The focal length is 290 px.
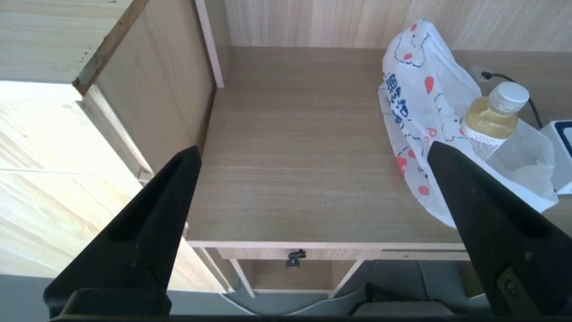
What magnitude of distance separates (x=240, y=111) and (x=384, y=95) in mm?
250

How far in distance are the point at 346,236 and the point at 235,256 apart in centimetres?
19.9

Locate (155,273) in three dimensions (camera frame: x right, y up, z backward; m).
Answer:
(-0.038, -0.031, -0.088)

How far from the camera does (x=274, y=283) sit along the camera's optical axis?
34.58 inches

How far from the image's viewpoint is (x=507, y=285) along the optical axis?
8.2cm

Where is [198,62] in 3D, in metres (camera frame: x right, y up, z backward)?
(-0.134, 0.169, -0.477)

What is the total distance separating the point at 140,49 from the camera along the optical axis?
1.014 feet

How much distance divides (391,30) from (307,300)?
79.1 centimetres

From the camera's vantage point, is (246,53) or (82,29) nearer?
(82,29)

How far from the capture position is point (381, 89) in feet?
1.747

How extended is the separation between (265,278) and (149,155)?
0.648 meters

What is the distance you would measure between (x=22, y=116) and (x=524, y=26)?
0.800 metres

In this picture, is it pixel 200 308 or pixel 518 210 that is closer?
pixel 518 210

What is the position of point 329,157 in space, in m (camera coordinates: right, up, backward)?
(0.073, 0.016, -0.472)

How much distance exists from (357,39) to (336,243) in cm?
42.7

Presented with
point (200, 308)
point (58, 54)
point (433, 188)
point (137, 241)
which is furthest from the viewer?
point (200, 308)

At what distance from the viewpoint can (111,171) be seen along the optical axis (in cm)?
32.4

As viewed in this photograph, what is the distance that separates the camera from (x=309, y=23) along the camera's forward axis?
1.906 feet

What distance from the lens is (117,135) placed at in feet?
0.960

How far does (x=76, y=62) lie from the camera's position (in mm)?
235

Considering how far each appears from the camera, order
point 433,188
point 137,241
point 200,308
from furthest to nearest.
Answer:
point 200,308, point 433,188, point 137,241

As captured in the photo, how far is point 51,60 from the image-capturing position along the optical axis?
0.776ft

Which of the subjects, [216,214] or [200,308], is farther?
[200,308]
